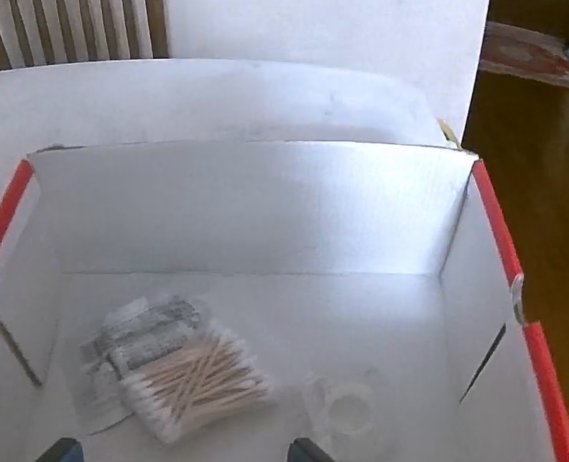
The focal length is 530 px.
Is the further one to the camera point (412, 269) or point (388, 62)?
point (388, 62)

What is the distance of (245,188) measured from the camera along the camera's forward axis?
0.307 meters

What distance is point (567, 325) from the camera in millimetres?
1064

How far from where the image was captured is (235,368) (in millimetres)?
269

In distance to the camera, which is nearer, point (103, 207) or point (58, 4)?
point (103, 207)

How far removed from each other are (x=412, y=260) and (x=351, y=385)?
0.092 metres

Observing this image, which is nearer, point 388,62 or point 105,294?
point 105,294

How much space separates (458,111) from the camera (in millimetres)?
1207

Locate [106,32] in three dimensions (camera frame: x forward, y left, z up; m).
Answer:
(1.091, 0.368, 0.453)

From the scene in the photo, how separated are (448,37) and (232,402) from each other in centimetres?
103.8

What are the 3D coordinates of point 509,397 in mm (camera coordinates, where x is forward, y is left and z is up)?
(224, -106, -70)

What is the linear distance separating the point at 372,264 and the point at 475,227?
76 mm

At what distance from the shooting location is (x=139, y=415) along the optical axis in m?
0.253

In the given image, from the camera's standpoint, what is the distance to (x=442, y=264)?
333 mm

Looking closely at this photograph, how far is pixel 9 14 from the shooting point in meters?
1.019

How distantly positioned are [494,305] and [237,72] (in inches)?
15.03

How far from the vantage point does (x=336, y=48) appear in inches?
44.50

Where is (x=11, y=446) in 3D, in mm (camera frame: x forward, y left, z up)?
(239, 141, -111)

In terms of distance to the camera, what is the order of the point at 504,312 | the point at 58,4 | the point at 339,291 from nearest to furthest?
the point at 504,312, the point at 339,291, the point at 58,4

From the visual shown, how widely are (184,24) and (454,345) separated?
1.004 metres

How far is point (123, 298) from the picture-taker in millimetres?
323

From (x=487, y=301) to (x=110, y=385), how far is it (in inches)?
8.12

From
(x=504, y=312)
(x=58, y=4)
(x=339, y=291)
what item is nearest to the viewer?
(x=504, y=312)
